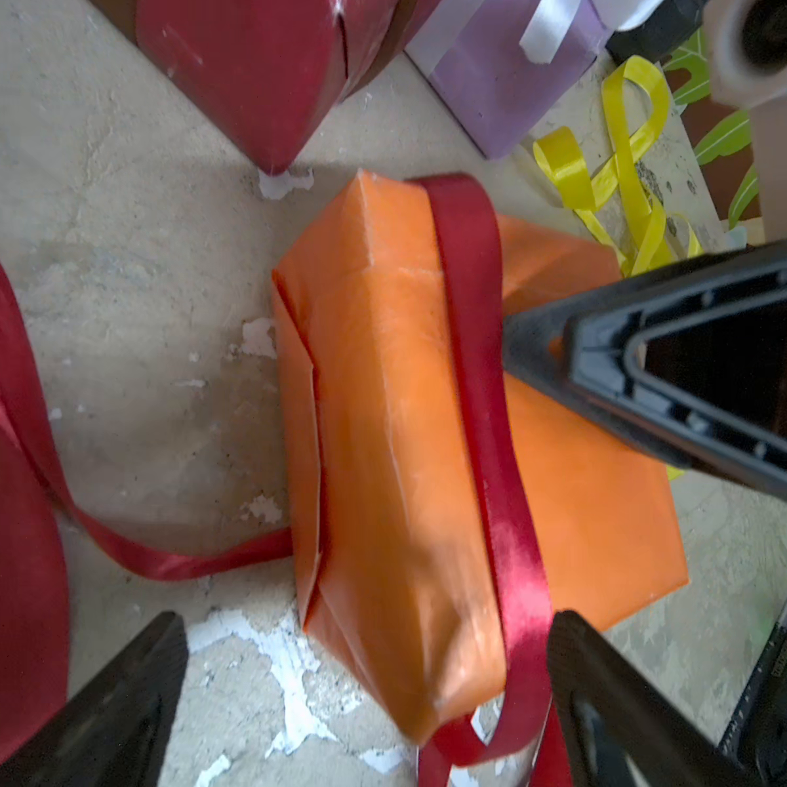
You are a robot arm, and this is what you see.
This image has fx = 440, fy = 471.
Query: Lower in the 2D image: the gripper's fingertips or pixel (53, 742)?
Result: Pixel (53, 742).
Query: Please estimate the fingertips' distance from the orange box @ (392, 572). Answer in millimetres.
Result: 16 mm.
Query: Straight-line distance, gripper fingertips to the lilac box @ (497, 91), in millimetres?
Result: 272 mm.
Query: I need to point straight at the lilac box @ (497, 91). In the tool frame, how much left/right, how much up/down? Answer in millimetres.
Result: 71 mm to the right and 117 mm up.
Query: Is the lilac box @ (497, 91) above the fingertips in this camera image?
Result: Yes.
